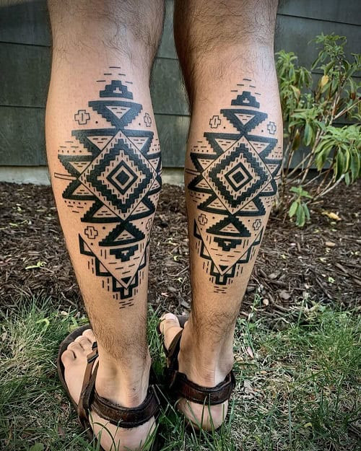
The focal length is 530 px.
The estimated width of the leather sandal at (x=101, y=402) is eleven centimetres.
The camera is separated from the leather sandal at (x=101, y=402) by seventy centimetres.
